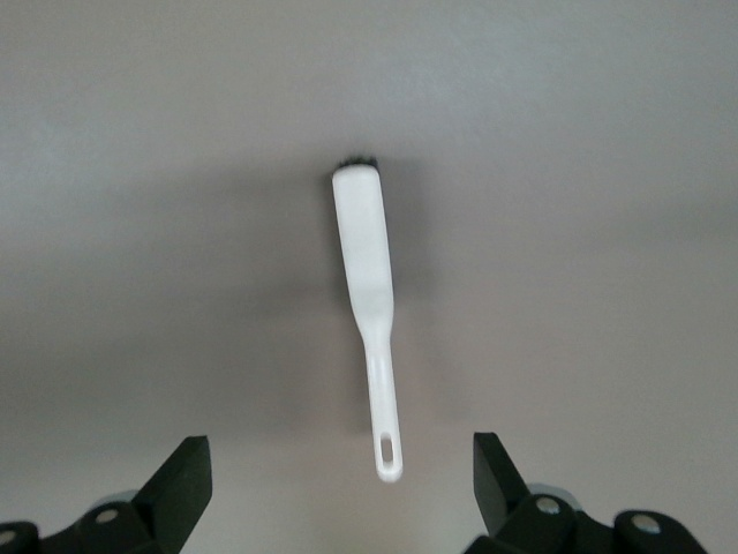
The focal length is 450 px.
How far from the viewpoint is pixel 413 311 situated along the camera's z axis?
1.445 ft

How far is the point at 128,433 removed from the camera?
0.496 m

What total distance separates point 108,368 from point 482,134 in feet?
1.448

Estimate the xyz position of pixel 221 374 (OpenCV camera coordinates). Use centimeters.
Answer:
(-15.8, 10.1, 46.8)

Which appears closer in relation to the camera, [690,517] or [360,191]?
[360,191]

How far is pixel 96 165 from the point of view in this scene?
398mm

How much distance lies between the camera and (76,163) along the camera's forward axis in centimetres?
39.7

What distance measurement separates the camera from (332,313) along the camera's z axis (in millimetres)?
444

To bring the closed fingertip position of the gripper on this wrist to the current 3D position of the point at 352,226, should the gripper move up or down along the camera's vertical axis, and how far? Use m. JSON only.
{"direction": "up", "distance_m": 0.103}

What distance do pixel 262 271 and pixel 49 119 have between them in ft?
0.737

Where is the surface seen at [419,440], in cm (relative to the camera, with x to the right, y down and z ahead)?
(5.2, 17.8, 49.1)

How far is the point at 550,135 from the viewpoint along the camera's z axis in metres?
0.382

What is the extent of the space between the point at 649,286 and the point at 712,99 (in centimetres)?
16.8

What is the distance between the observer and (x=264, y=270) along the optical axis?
16.93 inches

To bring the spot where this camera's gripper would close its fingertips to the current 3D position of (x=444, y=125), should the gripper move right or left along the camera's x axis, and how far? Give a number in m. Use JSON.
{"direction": "right", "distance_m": 0.073}

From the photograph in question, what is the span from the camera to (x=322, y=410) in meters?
0.481

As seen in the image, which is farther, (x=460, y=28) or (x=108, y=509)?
(x=460, y=28)

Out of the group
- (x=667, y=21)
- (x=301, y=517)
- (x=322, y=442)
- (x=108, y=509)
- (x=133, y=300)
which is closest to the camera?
(x=108, y=509)

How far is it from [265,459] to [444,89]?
1.403 feet

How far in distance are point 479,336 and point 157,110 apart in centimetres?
36.2

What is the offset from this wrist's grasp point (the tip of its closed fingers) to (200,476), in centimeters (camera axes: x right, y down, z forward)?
(-4.3, 0.2, -2.5)

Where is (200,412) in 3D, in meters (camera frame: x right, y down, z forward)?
(-0.188, 0.146, 0.485)

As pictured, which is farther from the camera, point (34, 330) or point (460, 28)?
point (34, 330)

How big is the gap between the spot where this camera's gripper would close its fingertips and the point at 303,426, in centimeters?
34.6

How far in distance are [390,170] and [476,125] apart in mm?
83

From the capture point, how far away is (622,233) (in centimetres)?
40.9

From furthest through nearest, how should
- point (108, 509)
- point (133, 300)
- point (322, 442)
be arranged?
point (322, 442) → point (133, 300) → point (108, 509)
